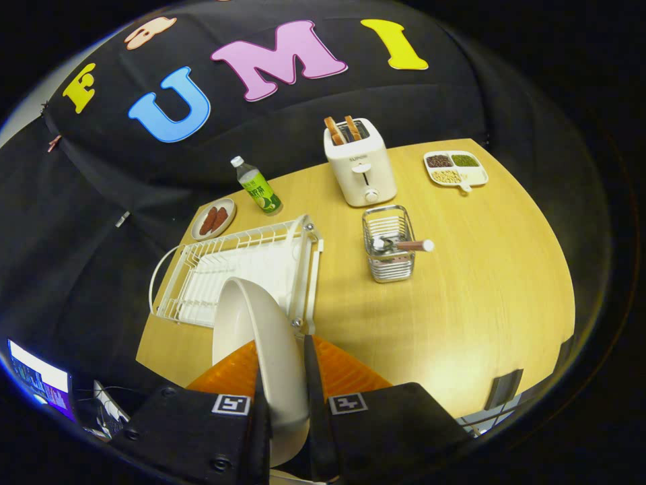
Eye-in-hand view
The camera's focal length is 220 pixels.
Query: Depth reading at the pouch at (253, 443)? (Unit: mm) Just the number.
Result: can't see any pouch
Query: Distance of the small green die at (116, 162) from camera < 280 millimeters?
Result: no small green die visible
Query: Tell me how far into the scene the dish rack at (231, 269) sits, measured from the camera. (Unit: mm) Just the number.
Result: 517
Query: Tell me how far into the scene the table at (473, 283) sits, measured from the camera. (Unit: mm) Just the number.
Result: 302
